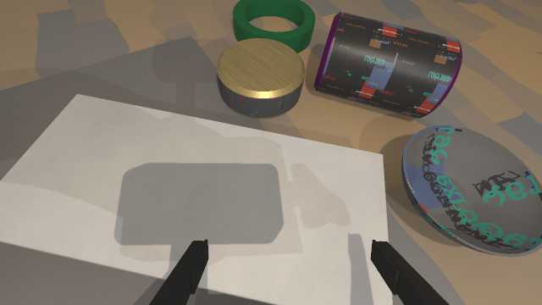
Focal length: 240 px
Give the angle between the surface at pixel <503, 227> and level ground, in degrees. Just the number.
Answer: 51
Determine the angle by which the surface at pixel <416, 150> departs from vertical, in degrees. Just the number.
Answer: 35
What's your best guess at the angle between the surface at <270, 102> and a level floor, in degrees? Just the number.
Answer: 89
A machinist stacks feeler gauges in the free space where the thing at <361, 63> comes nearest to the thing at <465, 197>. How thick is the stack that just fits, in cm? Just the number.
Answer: 2.2
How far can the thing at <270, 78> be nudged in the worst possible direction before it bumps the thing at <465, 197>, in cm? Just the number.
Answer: 10.2
